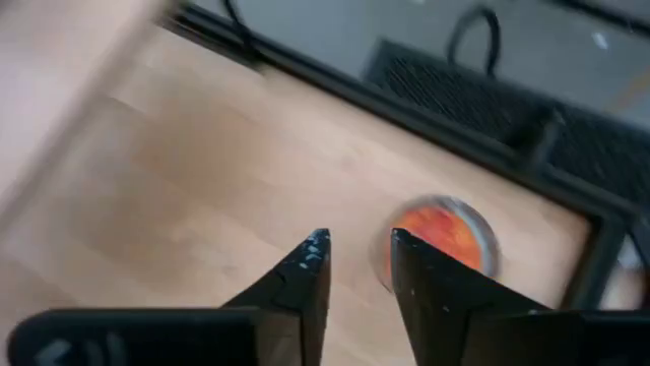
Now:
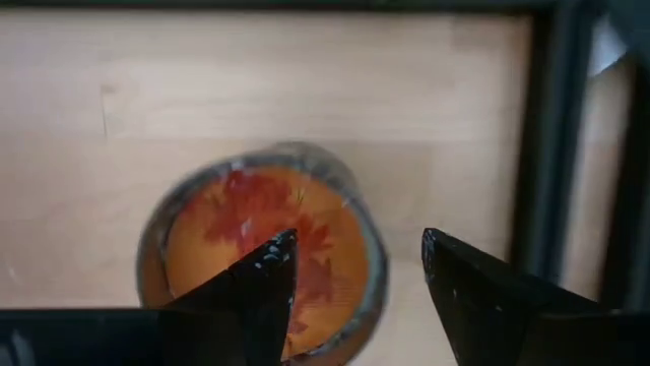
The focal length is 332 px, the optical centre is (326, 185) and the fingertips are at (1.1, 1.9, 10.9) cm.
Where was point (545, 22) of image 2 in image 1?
[596, 227]
